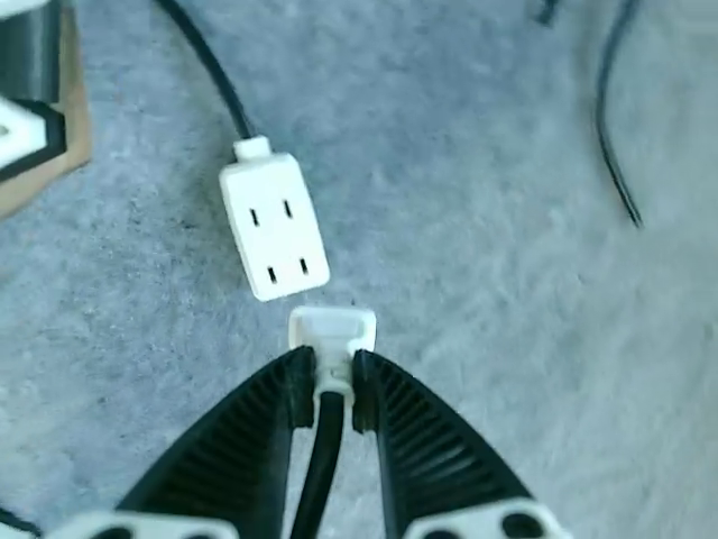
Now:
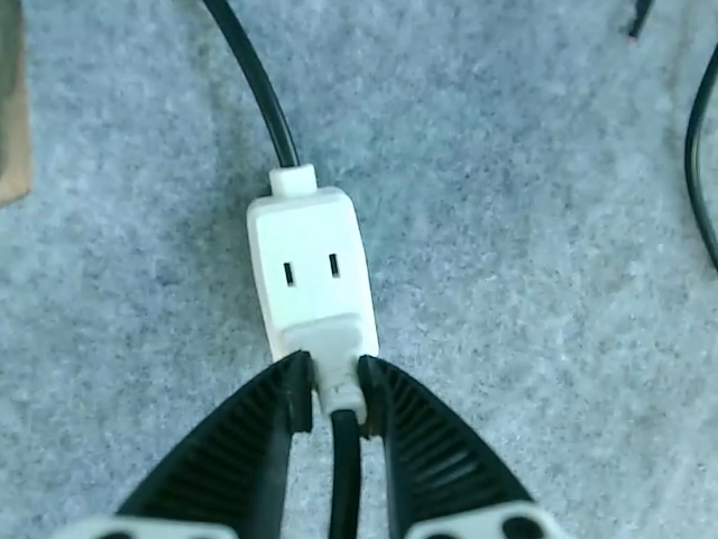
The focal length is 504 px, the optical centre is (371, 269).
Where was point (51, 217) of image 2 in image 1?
[105, 178]
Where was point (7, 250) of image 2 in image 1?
[73, 203]
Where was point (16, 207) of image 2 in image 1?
[79, 172]
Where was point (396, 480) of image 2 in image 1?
on the gripper
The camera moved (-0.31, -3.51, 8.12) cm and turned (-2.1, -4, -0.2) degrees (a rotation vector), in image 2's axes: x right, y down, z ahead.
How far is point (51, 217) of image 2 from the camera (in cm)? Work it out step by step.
In image 1: (105, 178)
Lens distortion: small
With the camera's turn undone = (105, 178) rotated by (2.1, 4, 0.2) degrees = (147, 161)
Disparity in x = 147 - 51 = 96 px
Pixels from centre = 147 - 371 = -224 px
Depth = (focal length * move right - pixels from centre * move ahead) / disparity = (504 * (-0.31) - (-224) * 8.12) / 96 = (-156.24 - (-1818.88)) / 96 = 1662.64 / 96 = 17.3 cm
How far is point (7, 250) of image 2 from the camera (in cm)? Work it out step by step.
In image 1: (73, 203)
Lens distortion: small
With the camera's turn undone = (73, 203) rotated by (2.1, 4, 0.2) degrees = (117, 186)
Disparity in x = 117 - 7 = 110 px
Pixels from centre = 117 - 371 = -254 px
Depth = (focal length * move right - pixels from centre * move ahead) / disparity = (504 * (-0.31) - (-254) * 8.12) / 110 = (-156.24 - (-2062.48)) / 110 = 1906.24 / 110 = 17.3 cm
